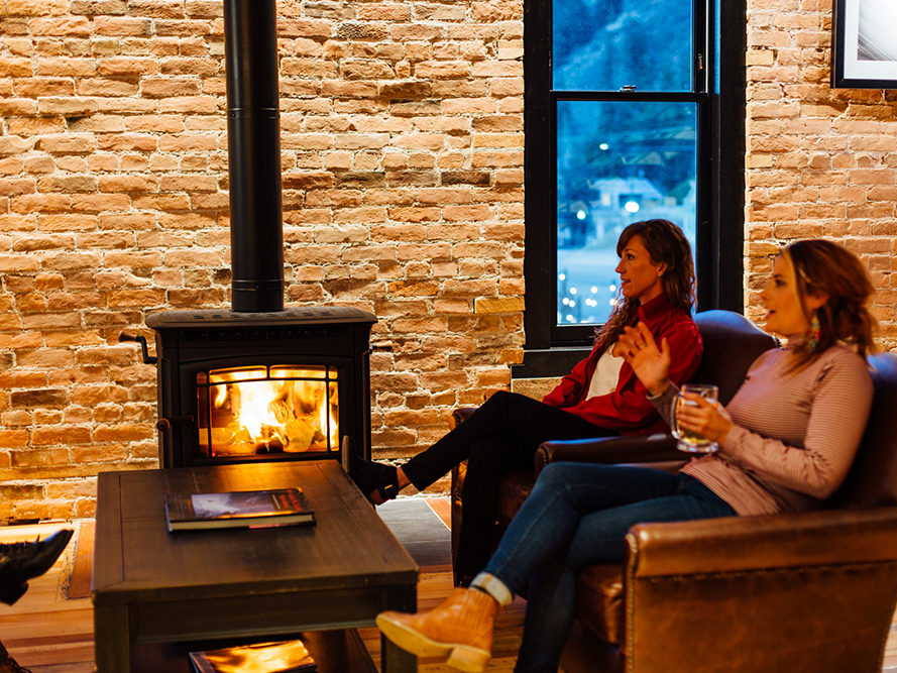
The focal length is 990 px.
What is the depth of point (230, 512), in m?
2.352
